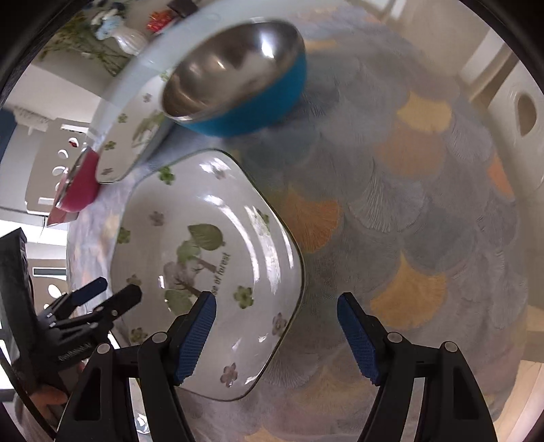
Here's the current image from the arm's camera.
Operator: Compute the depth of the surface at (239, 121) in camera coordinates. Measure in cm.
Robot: 10.9 centimetres
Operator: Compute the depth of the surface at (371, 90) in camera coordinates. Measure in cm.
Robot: 12.6 centimetres
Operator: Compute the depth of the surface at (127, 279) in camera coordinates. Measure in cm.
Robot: 16.0 centimetres
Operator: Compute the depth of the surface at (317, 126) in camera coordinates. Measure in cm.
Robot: 13.8 centimetres
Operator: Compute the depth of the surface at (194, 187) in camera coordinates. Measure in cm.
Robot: 15.3 centimetres
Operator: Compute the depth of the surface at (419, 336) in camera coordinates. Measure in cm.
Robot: 10.1 centimetres
